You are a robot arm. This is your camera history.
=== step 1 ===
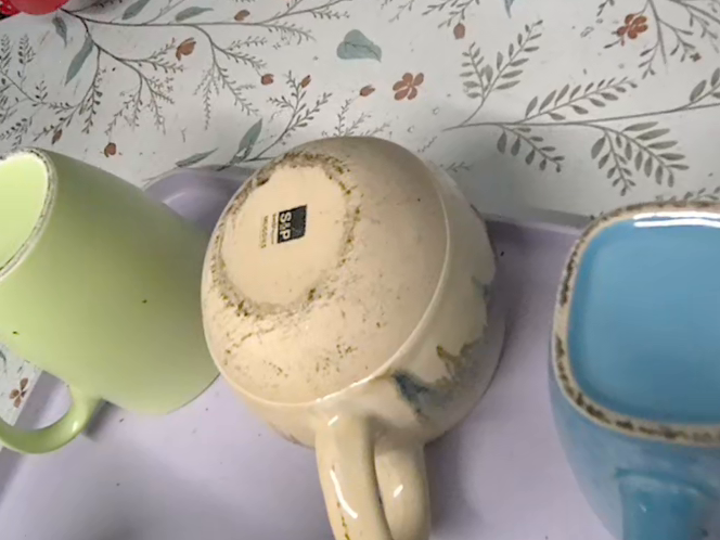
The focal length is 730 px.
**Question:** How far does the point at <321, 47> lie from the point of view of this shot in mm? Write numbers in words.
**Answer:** Three hundred ninety-eight millimetres

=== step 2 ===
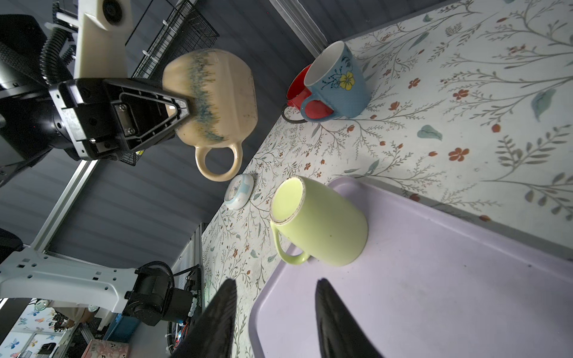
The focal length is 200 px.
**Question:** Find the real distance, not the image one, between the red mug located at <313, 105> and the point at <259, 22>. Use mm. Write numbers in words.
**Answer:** Four hundred thirty-one millimetres

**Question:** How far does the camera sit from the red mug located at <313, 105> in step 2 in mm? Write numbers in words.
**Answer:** Three hundred sixty-six millimetres

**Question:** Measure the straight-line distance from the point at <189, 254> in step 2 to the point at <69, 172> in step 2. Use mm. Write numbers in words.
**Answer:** Four hundred ten millimetres

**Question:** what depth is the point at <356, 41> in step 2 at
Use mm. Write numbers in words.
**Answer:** Five hundred six millimetres

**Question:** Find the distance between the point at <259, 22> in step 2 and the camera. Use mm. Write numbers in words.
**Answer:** Six hundred twenty-four millimetres

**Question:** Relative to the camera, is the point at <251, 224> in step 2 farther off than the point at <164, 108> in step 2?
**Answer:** Yes

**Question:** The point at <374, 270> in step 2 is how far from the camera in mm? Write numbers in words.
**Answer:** Two hundred nineteen millimetres

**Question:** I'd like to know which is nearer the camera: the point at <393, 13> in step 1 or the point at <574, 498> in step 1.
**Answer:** The point at <574, 498> in step 1

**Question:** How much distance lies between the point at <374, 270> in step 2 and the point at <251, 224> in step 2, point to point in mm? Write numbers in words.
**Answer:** Three hundred millimetres

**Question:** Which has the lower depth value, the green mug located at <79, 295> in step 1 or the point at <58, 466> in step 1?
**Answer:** The green mug located at <79, 295> in step 1

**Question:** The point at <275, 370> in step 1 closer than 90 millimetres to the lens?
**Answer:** No

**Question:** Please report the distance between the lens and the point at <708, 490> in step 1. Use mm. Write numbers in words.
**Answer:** One hundred forty-three millimetres

